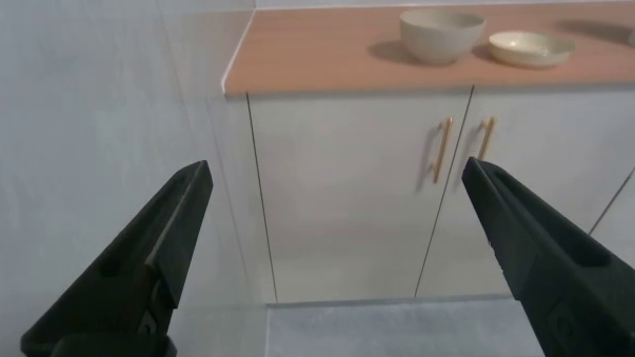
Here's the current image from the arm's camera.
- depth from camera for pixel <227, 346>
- Looks like 0.536 meters.
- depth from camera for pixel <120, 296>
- Looks like 0.071 meters.
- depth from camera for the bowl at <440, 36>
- Looks like 0.546 meters.
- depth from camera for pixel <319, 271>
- Looks like 0.857 meters.
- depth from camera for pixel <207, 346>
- Looks like 0.439 meters.
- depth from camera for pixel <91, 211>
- Looks like 0.207 meters.
